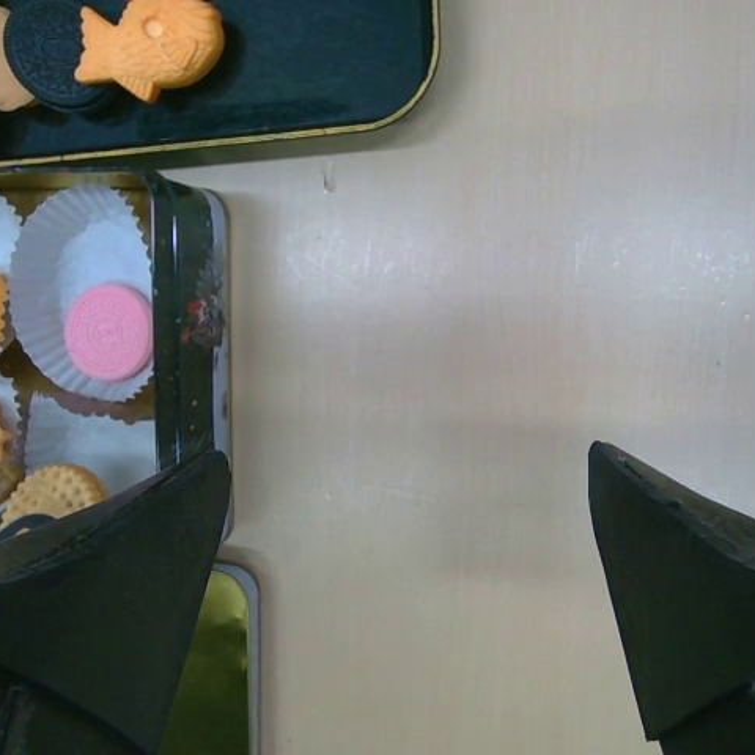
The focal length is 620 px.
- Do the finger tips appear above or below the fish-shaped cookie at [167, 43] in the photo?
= below
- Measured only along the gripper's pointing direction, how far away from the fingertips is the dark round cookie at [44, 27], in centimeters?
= 20.0
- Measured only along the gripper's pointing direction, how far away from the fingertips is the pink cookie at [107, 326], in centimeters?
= 11.9
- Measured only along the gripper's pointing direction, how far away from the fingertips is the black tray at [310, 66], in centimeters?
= 19.2
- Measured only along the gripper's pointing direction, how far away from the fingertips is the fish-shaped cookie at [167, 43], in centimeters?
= 18.7
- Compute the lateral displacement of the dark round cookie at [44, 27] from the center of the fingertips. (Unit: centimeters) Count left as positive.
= 15.5
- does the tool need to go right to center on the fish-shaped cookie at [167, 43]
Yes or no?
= no
